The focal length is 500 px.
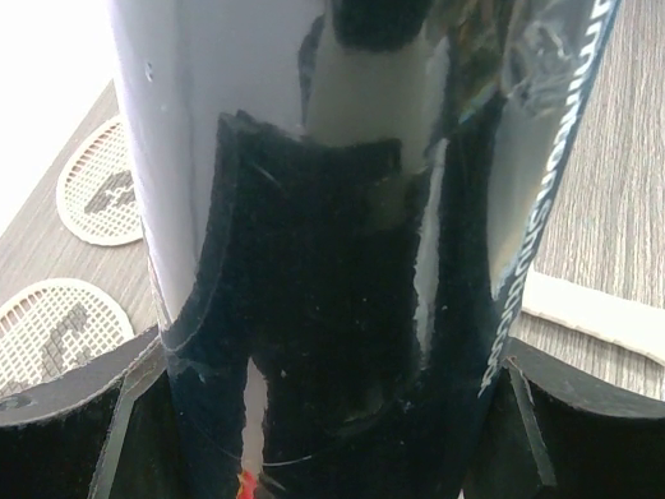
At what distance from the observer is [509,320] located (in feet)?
0.27

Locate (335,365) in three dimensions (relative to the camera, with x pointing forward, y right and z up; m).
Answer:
(0.072, 0.000, -0.017)

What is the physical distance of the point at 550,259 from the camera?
33.8cm

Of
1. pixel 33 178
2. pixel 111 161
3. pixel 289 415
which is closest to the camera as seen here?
pixel 289 415

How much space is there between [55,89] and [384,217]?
0.77 metres

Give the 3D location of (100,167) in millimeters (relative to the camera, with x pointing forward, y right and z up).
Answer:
(607, -281, 99)

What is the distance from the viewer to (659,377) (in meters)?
0.28

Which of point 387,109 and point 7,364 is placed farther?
point 7,364

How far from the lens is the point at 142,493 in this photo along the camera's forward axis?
88 millimetres

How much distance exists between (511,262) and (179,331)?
0.170 feet

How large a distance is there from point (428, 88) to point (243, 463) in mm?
69

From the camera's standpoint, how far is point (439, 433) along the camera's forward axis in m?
0.08

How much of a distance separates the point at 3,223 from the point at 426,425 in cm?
71.3

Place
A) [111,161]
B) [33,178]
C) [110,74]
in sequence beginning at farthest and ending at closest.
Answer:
[110,74] → [33,178] → [111,161]

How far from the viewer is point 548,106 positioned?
59 mm

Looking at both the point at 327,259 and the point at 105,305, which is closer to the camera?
the point at 327,259

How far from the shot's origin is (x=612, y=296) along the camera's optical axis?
0.29m

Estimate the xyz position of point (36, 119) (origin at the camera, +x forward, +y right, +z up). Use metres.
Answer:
(0.672, -0.397, 0.175)

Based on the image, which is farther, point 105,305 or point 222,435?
point 105,305

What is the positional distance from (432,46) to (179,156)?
3.3 cm

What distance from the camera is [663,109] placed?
1.202 ft

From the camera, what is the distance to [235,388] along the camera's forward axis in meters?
0.08
